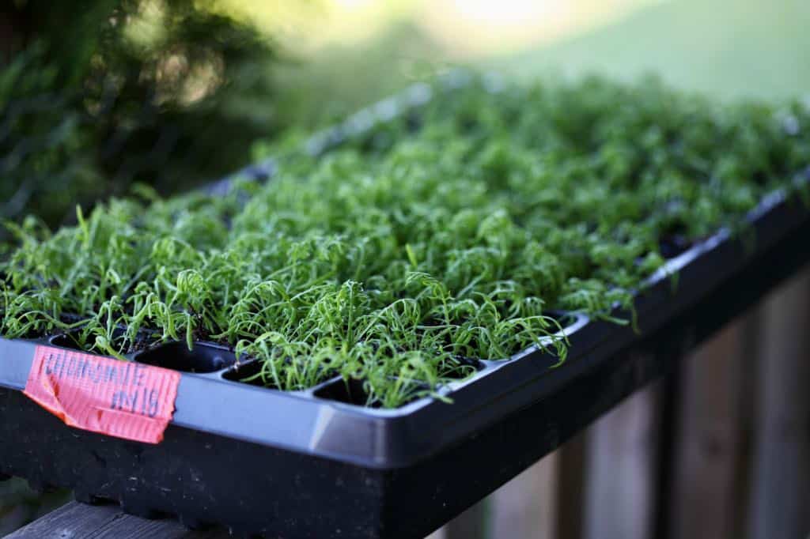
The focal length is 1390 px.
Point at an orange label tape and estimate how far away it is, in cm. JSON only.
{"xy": [103, 393], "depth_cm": 60.9}
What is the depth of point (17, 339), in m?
0.639
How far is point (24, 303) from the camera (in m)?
0.656
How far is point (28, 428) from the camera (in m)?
0.643
